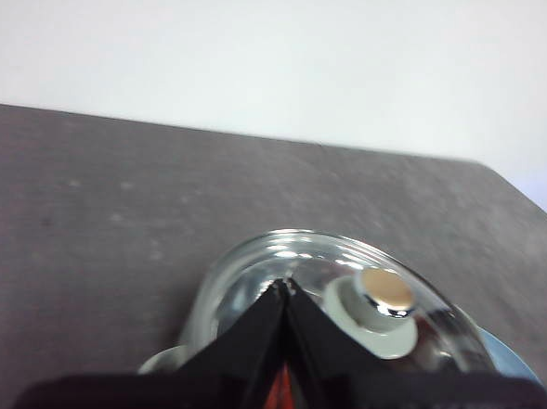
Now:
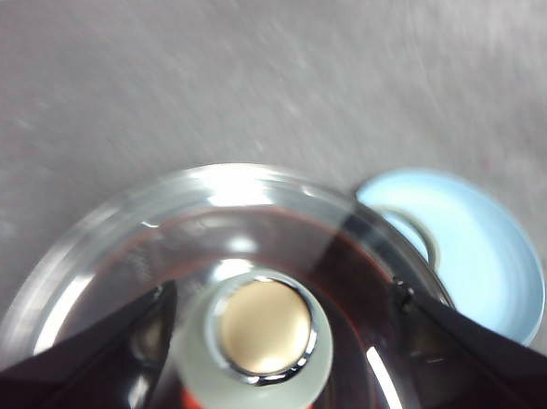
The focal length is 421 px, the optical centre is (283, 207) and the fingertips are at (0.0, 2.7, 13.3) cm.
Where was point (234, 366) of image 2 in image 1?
[372, 301]
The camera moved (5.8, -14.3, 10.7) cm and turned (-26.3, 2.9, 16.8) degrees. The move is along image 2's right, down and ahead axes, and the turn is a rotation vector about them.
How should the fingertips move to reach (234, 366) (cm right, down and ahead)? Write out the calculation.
In image 1: (372, 301)
Lens distortion: small
With the camera's turn undone = (372, 301) rotated by (26.3, -2.9, -16.8) degrees = (346, 80)
Shift in y = 80 - 366 = -286 px
Pixels from centre = 80 - 207 = -127 px
Depth = (focal length * move down - pixels from centre * move ahead) / shift = (421 * (-14.3) - (-127) * 10.7) / (-286) = (-6020.3 - (-1358.9)) / (-286) = -4661.4 / (-286) = 16.3 cm
Right of the camera = (x - centre x) * depth / focal length = (234 - 283) * 16.3 / 421 = -1.9 cm
Down from the camera = (y - centre y) * depth / focal length = (366 - 207) * 16.3 / 421 = 6.2 cm
Offset = (right, down, depth) - fingertips = (-1.9, 6.2, 16.3) - (0.0, 2.7, 13.3) = (-1.9, 3.5, 3.0) cm
Between the fingers? no
